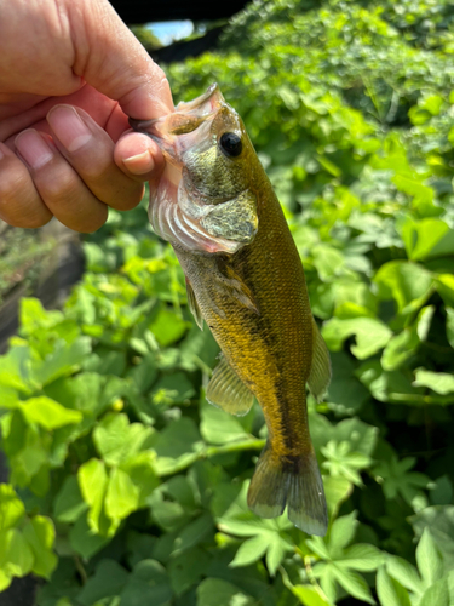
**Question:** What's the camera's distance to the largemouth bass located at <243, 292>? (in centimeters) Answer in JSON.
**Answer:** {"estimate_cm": 24.8}

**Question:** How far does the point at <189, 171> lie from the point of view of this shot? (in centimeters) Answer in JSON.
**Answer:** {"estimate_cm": 24.4}

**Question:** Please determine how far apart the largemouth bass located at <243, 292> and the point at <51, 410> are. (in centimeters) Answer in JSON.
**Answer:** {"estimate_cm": 15.6}

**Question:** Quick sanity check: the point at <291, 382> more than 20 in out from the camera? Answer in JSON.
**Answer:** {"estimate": false}

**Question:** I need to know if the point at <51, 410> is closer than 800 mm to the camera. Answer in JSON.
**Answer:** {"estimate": true}

